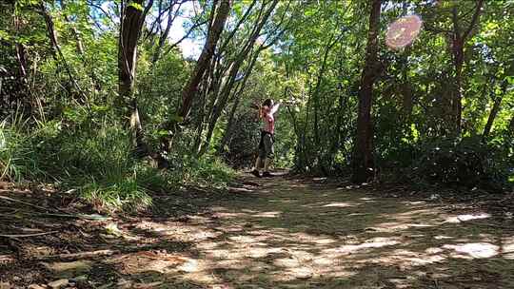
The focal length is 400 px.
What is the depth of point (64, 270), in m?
2.102
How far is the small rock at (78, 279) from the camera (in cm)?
197.9
